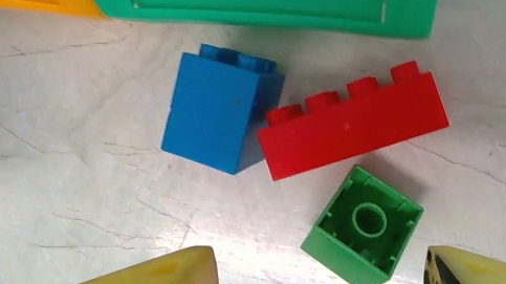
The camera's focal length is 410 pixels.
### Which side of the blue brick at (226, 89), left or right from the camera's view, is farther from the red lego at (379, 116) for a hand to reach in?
left

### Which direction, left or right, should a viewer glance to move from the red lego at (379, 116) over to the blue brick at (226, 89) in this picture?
left

